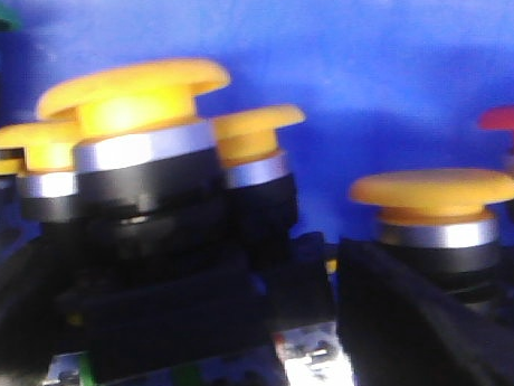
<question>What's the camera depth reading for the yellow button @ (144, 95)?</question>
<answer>From the lens, the yellow button @ (144, 95) is about 3.8 inches away.</answer>
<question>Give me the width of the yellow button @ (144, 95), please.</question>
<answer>Measured across, the yellow button @ (144, 95) comes to 0.5 inches.</answer>
